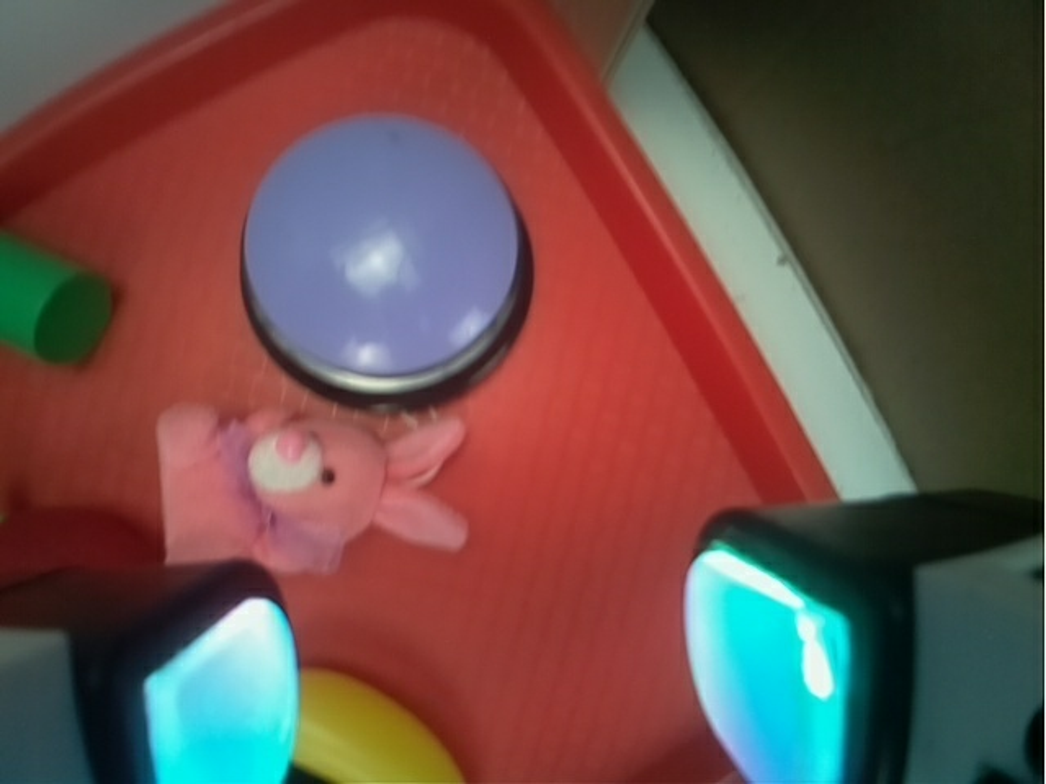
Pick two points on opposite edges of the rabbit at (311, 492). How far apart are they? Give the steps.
True size ≈ 7.2 cm
Opposite edges: (162, 484), (437, 499)
Size in the image = √((437 - 162)² + (499 - 484)²) = 275 px
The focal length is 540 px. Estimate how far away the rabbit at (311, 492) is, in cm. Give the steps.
Distance from the camera = focal length × true size / size in the image = 540 × 7.2 / 275 = 14.1 cm
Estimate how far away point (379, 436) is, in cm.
16.5
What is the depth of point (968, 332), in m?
0.149
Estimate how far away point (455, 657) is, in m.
0.169
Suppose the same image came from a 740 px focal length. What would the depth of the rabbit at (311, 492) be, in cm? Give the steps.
Distance from the camera = focal length × true size / size in the image = 740 × 7.2 / 275 = 19.4 cm
